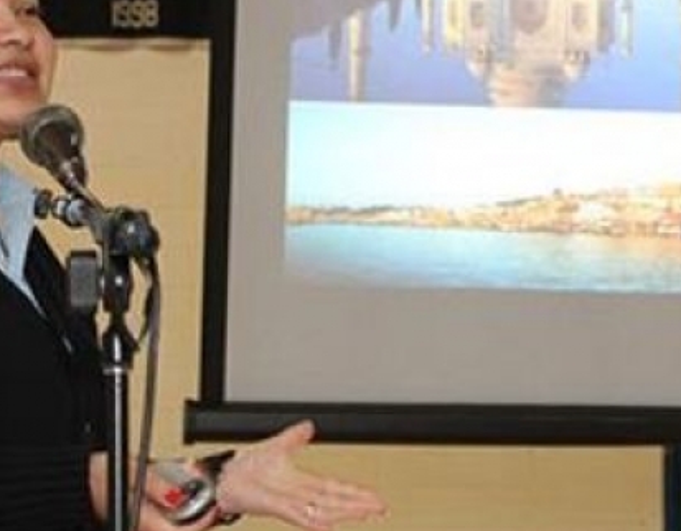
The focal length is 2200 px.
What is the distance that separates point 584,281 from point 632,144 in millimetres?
237

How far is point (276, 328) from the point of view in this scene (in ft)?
11.7

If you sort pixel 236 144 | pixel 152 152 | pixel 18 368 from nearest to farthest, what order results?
pixel 18 368 < pixel 236 144 < pixel 152 152

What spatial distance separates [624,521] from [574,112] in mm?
2790

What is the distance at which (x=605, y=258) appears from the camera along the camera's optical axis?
3.58 meters

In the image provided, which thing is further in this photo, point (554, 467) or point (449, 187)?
point (554, 467)

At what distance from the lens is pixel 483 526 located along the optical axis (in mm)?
6079

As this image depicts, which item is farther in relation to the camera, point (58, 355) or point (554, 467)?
point (554, 467)

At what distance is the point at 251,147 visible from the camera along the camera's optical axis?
3.55 m

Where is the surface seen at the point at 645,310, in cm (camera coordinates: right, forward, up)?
(50, 360, -7)

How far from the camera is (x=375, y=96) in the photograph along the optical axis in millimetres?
3583

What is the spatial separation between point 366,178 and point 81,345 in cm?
173

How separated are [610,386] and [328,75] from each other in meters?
0.68

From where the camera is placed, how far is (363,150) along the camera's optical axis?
3.56 meters

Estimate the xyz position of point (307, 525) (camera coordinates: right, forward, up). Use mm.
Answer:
(-25, 1666, -196)

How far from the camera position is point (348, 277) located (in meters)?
3.55

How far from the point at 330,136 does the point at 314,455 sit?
2.47m

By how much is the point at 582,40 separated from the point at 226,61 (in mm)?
590

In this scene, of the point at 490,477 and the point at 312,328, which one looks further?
the point at 490,477

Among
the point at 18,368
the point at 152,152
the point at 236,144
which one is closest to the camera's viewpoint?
the point at 18,368

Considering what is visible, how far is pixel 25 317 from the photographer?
1.79 meters

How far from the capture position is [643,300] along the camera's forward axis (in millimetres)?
3592

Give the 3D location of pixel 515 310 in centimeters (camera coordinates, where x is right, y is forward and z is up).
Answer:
(28, 358, -7)
